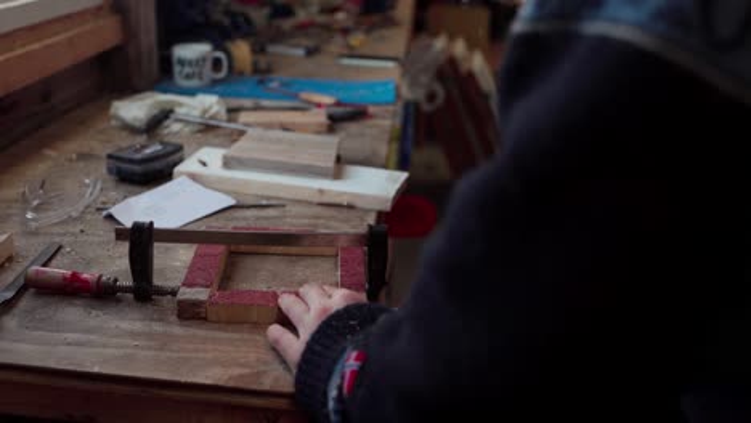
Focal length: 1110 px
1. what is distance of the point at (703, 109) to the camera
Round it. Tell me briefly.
91cm from the camera.
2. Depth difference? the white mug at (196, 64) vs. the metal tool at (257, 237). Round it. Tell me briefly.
Looks like 88cm.
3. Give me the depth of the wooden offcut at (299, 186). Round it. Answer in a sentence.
It's about 159cm away.
